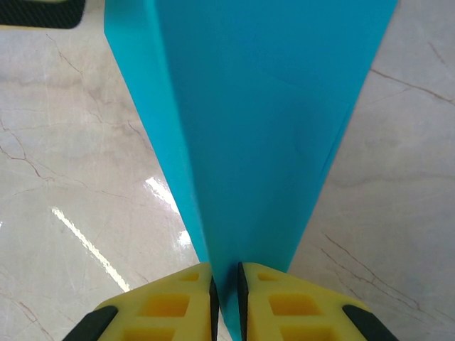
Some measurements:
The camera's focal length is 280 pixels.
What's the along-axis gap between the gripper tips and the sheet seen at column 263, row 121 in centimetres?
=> 1.5
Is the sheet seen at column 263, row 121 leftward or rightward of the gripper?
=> right
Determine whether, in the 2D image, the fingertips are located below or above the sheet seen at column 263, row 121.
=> below
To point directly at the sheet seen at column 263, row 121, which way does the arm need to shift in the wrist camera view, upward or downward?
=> up
